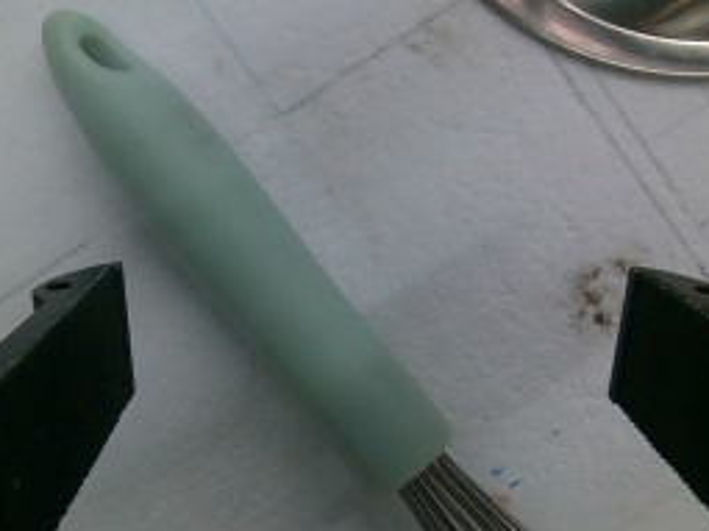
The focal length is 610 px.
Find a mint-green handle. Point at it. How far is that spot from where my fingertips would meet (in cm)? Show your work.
Where the fingertips would meet: at (363, 307), depth ≈ 11.4 cm
Mint-green handle: at (179, 170), depth ≈ 12.7 cm
Forward = object depth − fingertip depth = 12.7 − 11.4 = 1.3 cm
Right of the fingertips ≈ -3.7 cm
Down from the fingertips ≈ -2.8 cm
Total distance = √(forward² + right² + down²) = √(1.3² + (-3.7)² + (-2.8)²) = 4.8 cm
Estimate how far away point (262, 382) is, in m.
0.142
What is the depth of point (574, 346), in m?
0.141
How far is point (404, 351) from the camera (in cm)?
14.1
